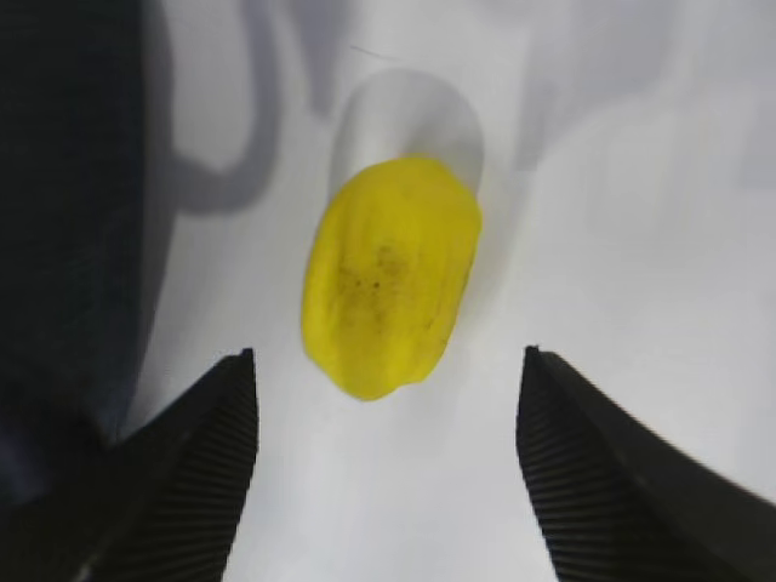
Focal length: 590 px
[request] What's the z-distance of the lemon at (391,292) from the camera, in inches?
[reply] 5.3 inches
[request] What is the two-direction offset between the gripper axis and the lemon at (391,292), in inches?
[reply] 0.1 inches right and 0.5 inches up
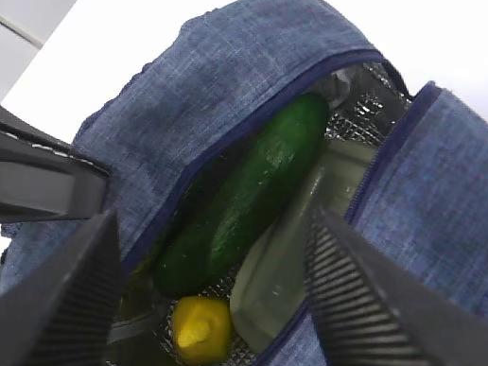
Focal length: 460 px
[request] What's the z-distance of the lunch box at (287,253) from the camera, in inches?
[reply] 8.7 inches
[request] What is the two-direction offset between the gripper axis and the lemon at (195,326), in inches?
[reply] 0.2 inches left and 4.2 inches down
